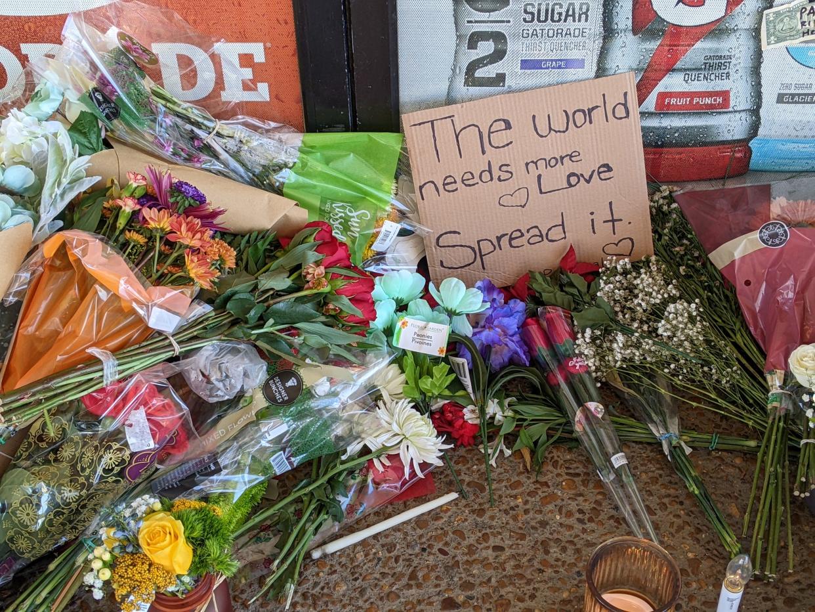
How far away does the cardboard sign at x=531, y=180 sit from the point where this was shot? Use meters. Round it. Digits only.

1.8

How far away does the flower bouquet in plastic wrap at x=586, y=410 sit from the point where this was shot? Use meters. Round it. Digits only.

1.6

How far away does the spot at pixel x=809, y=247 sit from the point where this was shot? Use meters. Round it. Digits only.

1.5

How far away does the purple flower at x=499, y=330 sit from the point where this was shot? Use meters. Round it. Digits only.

1.6

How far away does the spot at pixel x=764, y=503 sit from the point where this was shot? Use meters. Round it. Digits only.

1.4

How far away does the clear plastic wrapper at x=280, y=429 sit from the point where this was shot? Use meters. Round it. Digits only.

1.5

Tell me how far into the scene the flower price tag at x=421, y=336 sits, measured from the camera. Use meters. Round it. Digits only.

1.6

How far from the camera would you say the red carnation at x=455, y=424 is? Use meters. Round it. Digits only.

1.6

